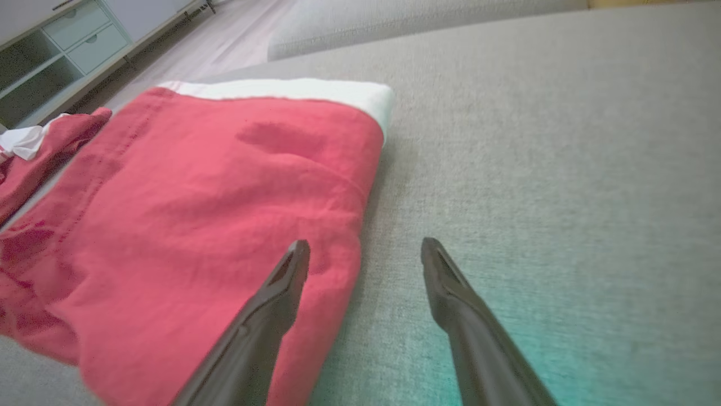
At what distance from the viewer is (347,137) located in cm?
13.3

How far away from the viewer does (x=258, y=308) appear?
0.252 feet

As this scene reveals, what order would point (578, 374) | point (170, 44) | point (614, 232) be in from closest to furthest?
point (578, 374), point (614, 232), point (170, 44)

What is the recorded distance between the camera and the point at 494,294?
0.371 ft

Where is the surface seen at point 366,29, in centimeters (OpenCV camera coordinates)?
(1.0, -32.6, 45.5)

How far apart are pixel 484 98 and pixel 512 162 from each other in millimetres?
61

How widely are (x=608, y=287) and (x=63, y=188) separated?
25.1 cm

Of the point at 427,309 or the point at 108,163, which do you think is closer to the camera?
the point at 427,309

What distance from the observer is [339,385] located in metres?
0.112

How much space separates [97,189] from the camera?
0.442 feet

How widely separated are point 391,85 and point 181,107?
149mm

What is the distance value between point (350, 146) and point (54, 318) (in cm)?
14.1

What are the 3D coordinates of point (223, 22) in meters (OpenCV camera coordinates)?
(-1.119, -1.662, 2.206)

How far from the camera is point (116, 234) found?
118 mm

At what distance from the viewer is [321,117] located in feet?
0.446

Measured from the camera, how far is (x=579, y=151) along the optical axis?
138 mm

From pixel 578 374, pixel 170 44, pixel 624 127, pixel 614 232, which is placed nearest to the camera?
pixel 578 374

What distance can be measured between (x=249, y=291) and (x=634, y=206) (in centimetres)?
16.7

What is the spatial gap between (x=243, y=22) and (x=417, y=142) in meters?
2.545

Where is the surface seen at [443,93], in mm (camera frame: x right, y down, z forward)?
(58, -93, 194)

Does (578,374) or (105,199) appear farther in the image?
(105,199)

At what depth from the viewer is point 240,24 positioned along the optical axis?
2.008 metres
